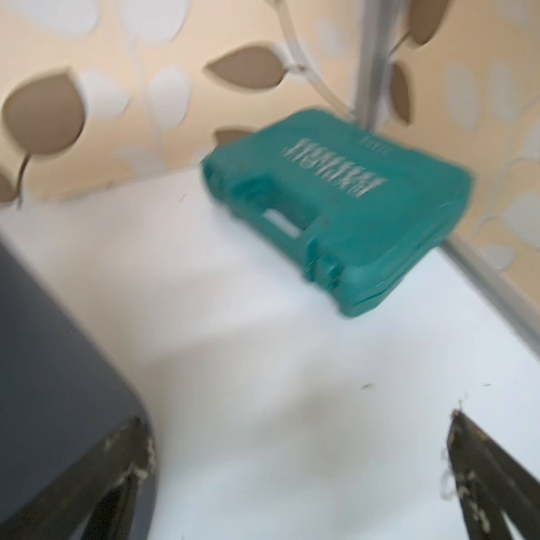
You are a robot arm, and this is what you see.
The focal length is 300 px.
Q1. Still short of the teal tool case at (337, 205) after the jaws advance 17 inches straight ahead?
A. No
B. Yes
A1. A

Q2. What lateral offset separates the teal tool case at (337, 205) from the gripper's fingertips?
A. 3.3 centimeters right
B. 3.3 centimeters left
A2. A

